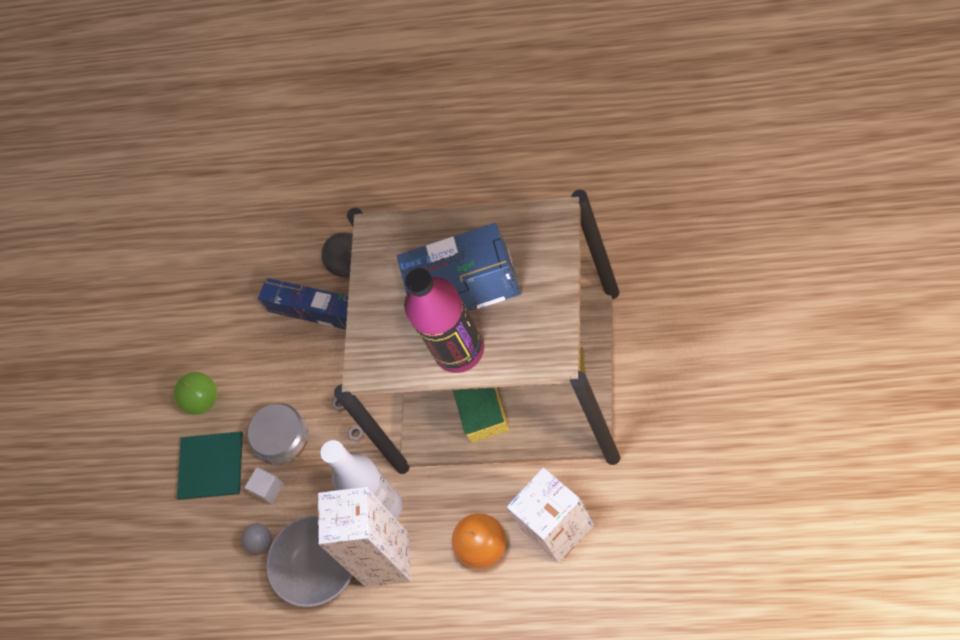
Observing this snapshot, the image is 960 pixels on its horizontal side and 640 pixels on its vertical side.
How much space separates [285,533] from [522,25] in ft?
2.890

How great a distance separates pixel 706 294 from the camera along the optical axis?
7.407ft

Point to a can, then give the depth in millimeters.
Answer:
[277, 433], 2278 millimeters

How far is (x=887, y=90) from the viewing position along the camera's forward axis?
7.632 feet

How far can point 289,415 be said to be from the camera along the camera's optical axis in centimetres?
228.5

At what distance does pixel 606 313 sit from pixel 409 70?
1.799ft

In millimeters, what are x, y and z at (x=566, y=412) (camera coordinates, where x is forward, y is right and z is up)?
(2218, 120, -128)

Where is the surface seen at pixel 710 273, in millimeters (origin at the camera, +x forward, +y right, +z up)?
(2270, 327, 66)

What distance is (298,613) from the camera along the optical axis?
219.7 cm

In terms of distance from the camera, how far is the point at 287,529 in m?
2.218

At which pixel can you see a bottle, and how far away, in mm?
[360, 475], 2082 mm

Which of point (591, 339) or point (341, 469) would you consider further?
point (591, 339)

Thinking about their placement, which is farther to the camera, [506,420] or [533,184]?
[533,184]

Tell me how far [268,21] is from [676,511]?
108.1cm

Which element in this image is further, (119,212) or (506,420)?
(119,212)

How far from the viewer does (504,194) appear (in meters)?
2.397

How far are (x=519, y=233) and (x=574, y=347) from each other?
17.7cm

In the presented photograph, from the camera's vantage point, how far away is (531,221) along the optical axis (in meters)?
2.033

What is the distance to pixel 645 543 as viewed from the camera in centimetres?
213.0
